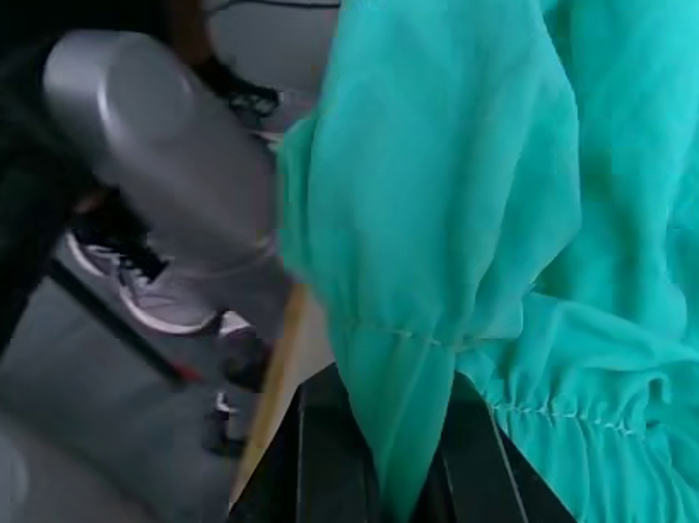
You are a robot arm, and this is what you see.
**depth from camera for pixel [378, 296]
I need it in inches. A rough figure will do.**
3

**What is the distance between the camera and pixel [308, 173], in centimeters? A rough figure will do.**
8

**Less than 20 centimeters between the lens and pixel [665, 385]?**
yes

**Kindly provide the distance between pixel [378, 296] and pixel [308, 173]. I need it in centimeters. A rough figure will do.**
2

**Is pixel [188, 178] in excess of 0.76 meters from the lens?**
no

